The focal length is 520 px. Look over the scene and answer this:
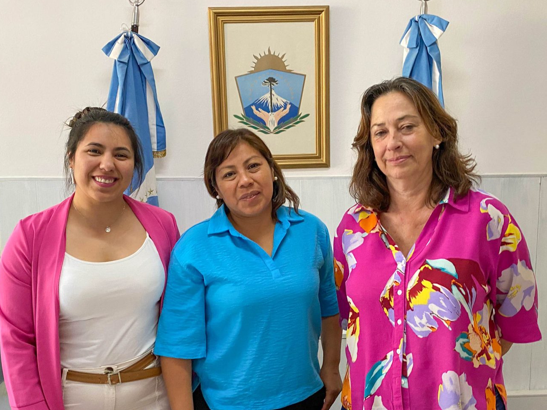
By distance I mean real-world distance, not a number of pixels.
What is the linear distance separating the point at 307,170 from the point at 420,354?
5.13 feet

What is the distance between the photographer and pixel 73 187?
241cm

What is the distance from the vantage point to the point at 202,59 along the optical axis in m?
2.54

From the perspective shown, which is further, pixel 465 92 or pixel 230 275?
pixel 465 92

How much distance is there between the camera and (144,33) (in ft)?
8.29

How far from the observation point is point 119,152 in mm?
1419

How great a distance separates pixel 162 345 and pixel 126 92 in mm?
1384

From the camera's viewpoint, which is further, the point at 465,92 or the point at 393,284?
the point at 465,92

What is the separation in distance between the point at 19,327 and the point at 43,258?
0.61 ft

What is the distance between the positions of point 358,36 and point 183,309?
1.73m

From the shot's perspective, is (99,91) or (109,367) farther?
(99,91)

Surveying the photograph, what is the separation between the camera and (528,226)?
2.56 metres

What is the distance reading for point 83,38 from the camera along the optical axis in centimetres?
252

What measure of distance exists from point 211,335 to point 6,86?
1.84 m

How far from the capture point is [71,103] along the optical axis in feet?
8.37

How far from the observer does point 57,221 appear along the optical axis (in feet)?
4.53

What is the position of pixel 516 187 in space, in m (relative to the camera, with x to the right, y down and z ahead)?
(1.21, -0.09, 2.55)

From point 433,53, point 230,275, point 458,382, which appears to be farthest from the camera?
point 433,53

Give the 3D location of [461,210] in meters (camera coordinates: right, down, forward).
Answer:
(0.43, 0.01, 1.19)

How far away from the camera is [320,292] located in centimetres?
152

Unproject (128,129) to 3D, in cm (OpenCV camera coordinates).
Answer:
(-41, -21, 148)

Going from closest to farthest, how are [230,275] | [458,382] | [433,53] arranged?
[458,382] → [230,275] → [433,53]

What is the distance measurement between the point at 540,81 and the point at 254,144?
5.95 feet
